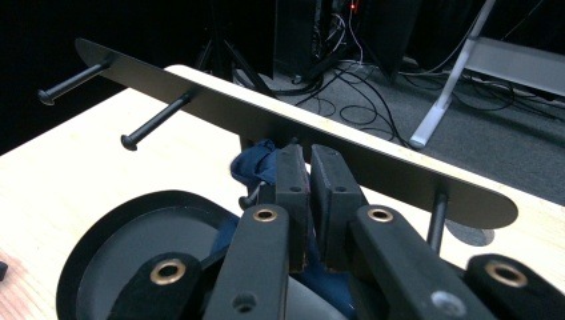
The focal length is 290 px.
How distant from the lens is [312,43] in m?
1.512

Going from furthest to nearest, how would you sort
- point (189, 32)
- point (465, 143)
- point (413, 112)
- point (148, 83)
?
1. point (413, 112)
2. point (465, 143)
3. point (189, 32)
4. point (148, 83)

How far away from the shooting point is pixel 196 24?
1257 mm

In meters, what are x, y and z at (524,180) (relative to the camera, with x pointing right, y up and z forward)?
(1.016, -0.083, 1.199)

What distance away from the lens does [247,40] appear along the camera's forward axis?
1491mm

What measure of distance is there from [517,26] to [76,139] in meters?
1.809

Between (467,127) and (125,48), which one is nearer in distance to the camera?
(125,48)

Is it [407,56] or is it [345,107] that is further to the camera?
[407,56]

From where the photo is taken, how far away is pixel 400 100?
1589 millimetres

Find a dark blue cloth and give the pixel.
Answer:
[252,167]

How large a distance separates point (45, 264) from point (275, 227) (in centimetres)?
32.8

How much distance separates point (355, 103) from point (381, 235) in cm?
159.1

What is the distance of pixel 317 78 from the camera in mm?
1692

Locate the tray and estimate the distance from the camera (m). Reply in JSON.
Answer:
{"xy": [132, 232], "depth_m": 0.306}

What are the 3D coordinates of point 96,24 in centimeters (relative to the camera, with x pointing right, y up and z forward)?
(-54.7, 40.3, 84.9)

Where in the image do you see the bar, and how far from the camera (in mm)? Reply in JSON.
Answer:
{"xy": [267, 114], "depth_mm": 133}

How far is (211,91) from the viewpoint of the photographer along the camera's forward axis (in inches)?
5.57

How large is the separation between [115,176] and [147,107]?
147mm

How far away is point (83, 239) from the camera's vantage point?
270 millimetres

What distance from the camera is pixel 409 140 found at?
4.359ft
